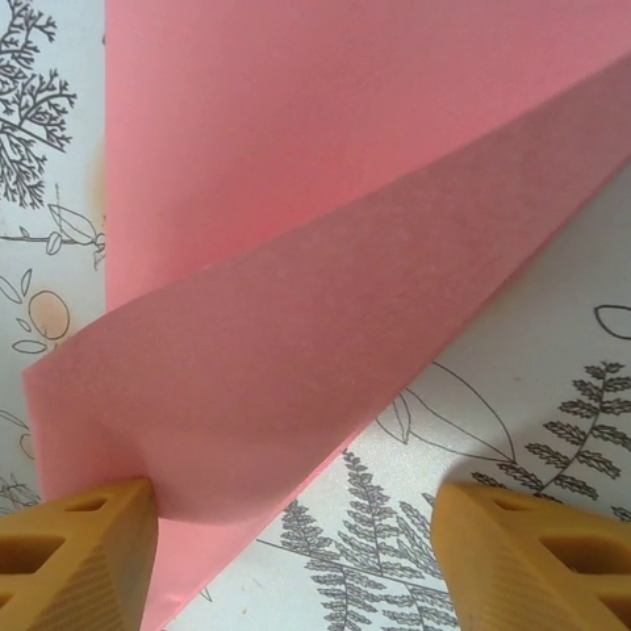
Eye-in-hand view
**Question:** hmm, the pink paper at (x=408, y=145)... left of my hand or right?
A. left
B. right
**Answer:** B. right

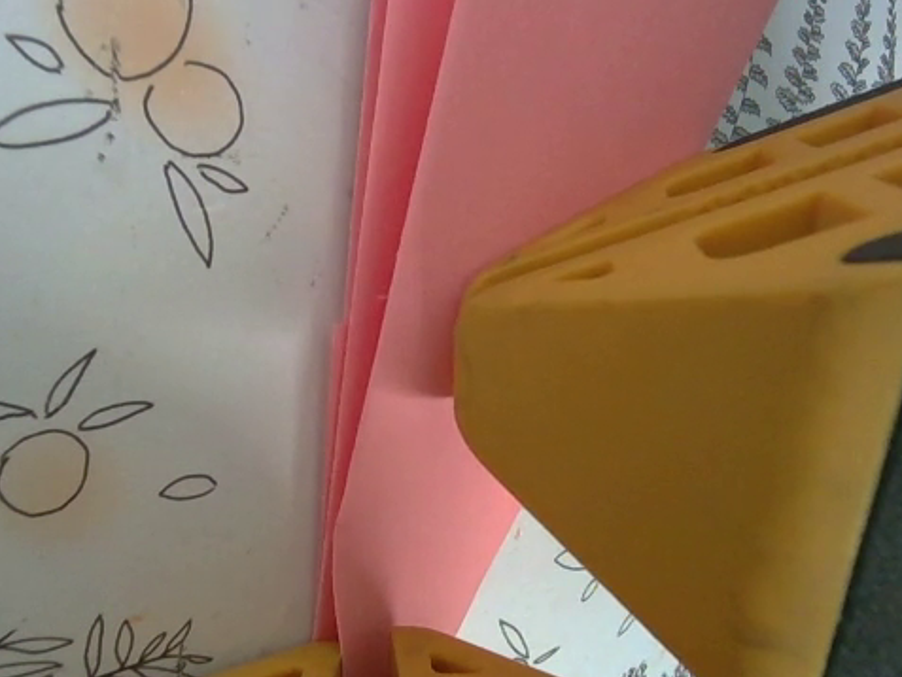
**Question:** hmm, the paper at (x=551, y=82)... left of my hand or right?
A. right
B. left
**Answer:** A. right

